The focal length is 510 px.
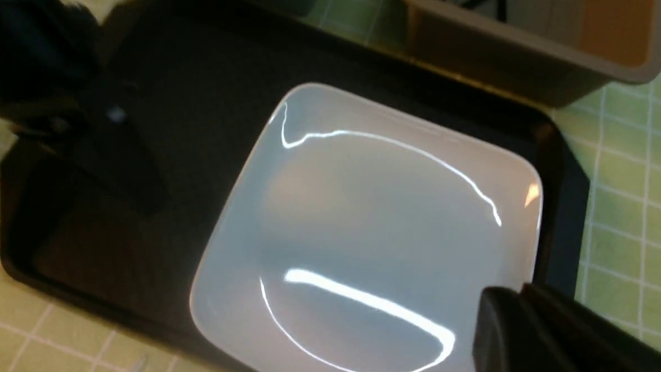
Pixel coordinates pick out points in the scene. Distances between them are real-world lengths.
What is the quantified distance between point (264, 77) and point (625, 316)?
356 mm

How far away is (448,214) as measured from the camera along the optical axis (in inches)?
16.47

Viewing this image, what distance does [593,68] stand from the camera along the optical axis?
389mm

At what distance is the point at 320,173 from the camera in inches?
16.75

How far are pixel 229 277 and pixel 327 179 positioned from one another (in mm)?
114

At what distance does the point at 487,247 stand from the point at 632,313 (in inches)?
4.86

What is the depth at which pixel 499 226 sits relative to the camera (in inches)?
16.38

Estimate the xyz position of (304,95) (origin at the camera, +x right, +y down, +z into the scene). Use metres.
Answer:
(-0.022, -0.078, 0.439)

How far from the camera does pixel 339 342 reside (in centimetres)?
36.8

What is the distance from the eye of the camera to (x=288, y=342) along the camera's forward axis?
1.194ft

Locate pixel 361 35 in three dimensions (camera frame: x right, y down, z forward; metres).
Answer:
(0.030, -0.145, 0.489)

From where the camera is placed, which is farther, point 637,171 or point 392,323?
point 637,171

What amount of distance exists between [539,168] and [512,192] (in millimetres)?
42

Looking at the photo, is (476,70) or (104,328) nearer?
(104,328)

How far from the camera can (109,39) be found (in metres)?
0.436

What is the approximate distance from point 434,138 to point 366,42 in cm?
11.9

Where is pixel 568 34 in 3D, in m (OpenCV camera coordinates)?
(0.241, -0.153, 0.517)

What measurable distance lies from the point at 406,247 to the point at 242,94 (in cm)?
19.3

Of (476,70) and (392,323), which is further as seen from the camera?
(476,70)

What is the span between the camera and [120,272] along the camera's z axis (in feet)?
1.230

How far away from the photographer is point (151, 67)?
0.447 m
